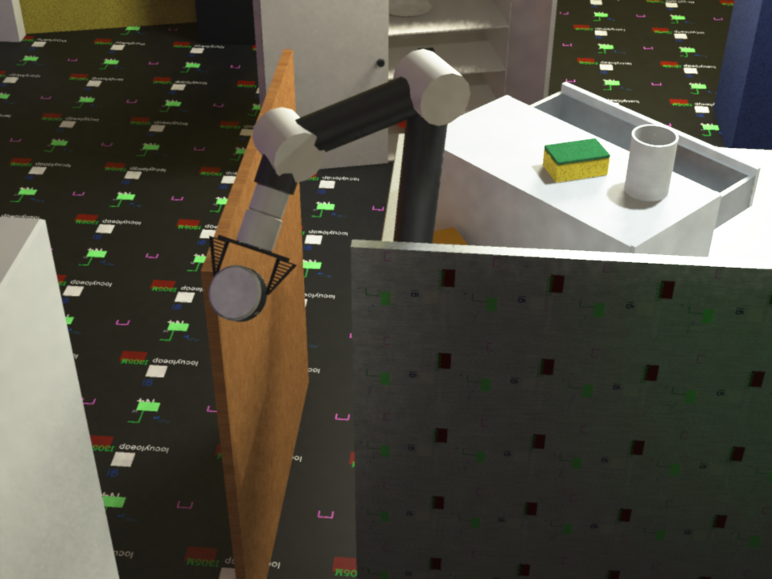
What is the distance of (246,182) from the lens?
6.630 ft

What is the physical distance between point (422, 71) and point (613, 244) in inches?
16.88

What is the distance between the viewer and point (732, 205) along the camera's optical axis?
6.657 ft

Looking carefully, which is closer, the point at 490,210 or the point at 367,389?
the point at 367,389

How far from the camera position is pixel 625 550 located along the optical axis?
6.775 feet

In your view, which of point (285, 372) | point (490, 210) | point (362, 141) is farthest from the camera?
point (362, 141)

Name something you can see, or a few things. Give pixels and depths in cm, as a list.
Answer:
- sponge (576, 160): 194.2 cm
- mug (650, 162): 187.0 cm

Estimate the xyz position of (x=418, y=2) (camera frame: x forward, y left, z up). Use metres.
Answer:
(3.841, -0.109, 0.963)

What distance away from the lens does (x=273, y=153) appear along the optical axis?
169.9 centimetres

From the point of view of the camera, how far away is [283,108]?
175.7cm

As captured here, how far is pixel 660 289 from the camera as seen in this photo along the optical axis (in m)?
1.719

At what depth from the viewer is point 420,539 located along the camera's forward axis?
82.51 inches

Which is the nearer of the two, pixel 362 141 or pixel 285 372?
pixel 285 372

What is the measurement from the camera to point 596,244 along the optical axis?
186.1 centimetres

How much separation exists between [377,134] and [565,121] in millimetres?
1588

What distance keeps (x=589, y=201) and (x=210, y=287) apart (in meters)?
0.648

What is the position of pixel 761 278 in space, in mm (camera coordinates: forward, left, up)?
(1692, -555, 16)

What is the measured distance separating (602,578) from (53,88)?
310.0 cm
